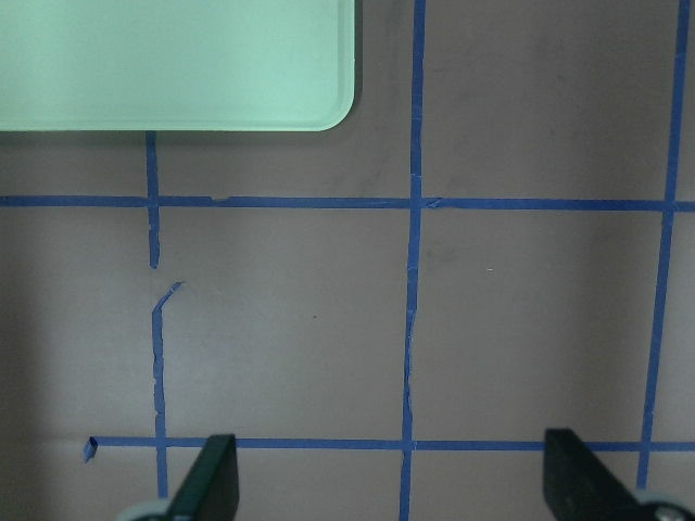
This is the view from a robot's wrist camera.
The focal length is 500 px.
Question: Looking at this photo, what's the depth of pixel 178,344?
(A) 49.0 cm
(B) 75.2 cm
Answer: A

Question: From where this photo was taken, how far away is pixel 552,129?
(A) 85.6 cm
(B) 45.7 cm
Answer: B

Question: From where this photo was taken, how far away is pixel 557,112?
(A) 22.3 cm
(B) 45.4 cm
Answer: B

Question: Say the depth of pixel 49,225.
(A) 47.2 cm
(B) 100.9 cm
Answer: A

Question: Compute the depth of pixel 128,444 in camera coordinates.
(A) 30.0 cm
(B) 17.7 cm
(C) 10.5 cm
(D) 50.8 cm
Answer: D

Question: Tell me how far into the scene pixel 621,169 sits, measured from the camera.
(A) 167.9 cm
(B) 109.2 cm
(C) 71.1 cm
(D) 46.2 cm
Answer: D

